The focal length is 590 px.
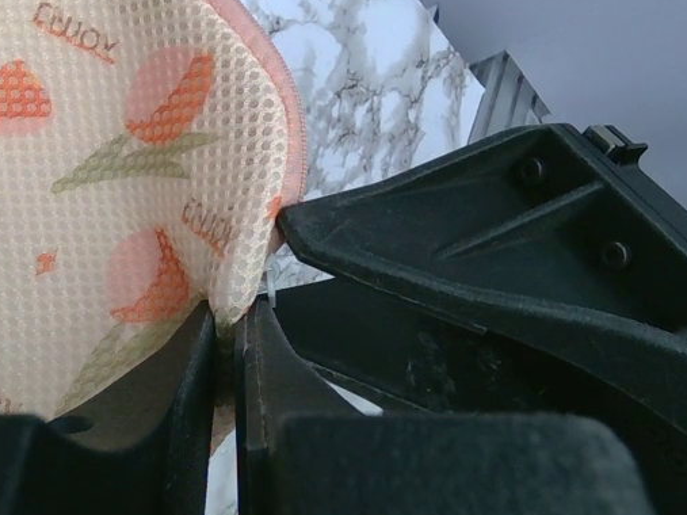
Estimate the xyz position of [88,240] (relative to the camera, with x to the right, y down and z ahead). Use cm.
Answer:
(-6.7, -0.4, 14.6)

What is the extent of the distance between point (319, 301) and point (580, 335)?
64 millimetres

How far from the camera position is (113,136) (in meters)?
0.146

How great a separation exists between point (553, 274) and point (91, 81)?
0.415 feet

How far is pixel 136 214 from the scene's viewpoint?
14.7 cm

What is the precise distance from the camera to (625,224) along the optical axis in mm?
151

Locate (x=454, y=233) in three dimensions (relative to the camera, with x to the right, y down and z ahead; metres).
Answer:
(0.027, -0.006, 0.149)

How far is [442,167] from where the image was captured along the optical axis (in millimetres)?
156

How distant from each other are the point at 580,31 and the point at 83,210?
538 millimetres

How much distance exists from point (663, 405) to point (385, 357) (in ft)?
0.200

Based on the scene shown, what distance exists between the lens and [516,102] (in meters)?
0.617

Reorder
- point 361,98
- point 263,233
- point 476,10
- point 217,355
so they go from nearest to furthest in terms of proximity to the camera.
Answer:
point 217,355 < point 263,233 < point 361,98 < point 476,10

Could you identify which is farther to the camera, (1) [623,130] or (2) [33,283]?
(1) [623,130]

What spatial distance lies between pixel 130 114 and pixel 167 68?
15 mm

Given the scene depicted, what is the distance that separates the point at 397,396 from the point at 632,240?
68 mm

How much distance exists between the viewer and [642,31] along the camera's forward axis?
1.790 feet

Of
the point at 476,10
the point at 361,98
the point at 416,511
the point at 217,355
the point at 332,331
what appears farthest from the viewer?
the point at 476,10

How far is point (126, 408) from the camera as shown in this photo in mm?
76

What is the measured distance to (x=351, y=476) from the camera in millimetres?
33

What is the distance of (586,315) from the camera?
0.132 meters

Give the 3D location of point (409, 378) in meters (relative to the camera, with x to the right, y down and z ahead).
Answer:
(0.016, 0.031, 0.157)

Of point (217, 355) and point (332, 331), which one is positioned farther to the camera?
point (332, 331)

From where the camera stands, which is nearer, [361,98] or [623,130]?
[361,98]
